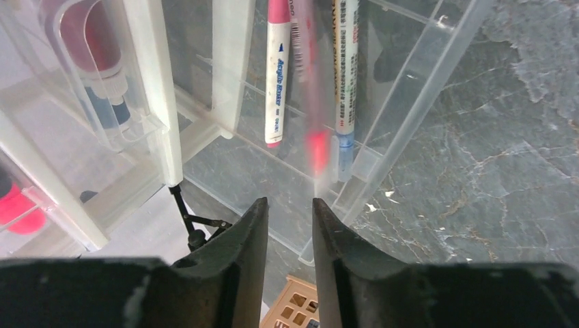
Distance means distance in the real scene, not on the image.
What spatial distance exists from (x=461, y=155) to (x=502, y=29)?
6.6 centimetres

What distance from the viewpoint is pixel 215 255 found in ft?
0.254

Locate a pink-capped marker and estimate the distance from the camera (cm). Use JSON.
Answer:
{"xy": [276, 75], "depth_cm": 17.4}

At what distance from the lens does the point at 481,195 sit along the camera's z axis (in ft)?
0.554

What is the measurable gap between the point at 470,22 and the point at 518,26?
0.67 inches

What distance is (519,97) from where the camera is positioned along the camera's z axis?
0.418 feet

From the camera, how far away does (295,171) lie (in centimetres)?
25.7

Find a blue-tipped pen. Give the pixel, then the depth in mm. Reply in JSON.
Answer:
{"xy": [345, 82], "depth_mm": 152}

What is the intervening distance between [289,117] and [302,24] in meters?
0.072

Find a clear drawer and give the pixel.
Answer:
(410, 102)

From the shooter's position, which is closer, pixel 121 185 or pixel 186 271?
pixel 186 271

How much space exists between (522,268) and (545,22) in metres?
0.119

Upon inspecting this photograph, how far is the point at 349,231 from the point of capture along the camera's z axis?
9.7cm

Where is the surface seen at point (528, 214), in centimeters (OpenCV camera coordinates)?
(12.8, 2.7, 16.0)

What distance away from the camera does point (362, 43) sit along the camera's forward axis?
0.498 feet

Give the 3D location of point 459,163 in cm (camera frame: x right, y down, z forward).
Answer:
(9.3, -0.1, 16.4)

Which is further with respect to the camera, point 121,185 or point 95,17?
point 121,185

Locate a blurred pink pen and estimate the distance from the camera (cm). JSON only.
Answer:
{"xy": [312, 109], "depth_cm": 20.0}

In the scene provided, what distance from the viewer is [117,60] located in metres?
0.131

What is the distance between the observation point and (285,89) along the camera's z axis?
0.187 metres

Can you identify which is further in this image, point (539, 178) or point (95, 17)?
point (539, 178)
